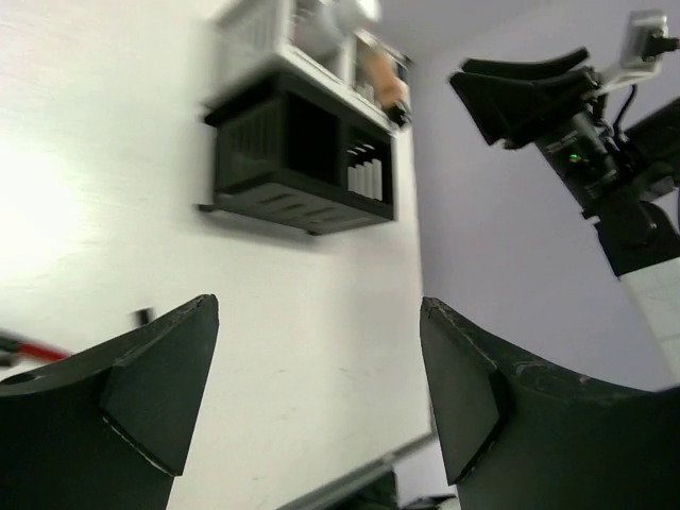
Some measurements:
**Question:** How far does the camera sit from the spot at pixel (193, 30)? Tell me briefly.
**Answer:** Around 46.3 cm.

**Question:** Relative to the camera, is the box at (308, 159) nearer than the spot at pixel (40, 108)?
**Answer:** Nope.

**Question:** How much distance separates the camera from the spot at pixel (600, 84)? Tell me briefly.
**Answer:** Estimated at 36.8 cm.

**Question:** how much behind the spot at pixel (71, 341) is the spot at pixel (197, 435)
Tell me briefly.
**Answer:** About 7.3 cm.

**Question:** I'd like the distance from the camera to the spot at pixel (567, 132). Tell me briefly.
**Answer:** Somewhere near 39.4 cm.

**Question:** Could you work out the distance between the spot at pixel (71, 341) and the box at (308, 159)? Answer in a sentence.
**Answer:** It's about 28.5 cm.

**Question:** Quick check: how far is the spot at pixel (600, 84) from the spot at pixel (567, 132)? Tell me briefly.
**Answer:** About 4.6 cm apart.

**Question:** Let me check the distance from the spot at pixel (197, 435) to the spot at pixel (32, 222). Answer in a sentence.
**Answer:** I'd say 24.6 cm.

